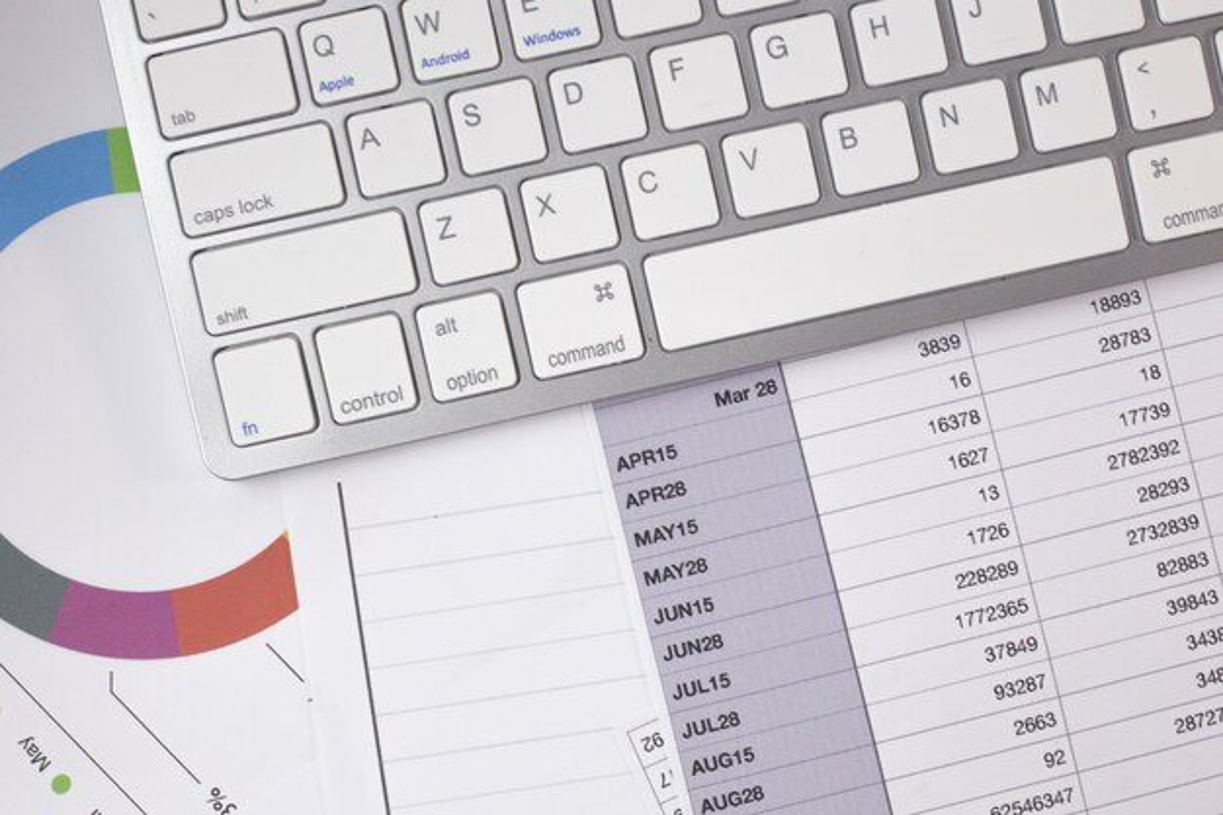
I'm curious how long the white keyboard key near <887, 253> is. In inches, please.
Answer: Best guess, 3.5 inches.
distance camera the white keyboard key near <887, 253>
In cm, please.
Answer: Close to 40.5 centimeters.
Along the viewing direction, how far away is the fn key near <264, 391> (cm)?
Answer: Around 40.0 centimeters.
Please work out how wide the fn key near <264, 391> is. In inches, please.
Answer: 0.6 inches wide.
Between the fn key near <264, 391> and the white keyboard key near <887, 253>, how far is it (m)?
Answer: Roughly 0.120 meters in a straight line.
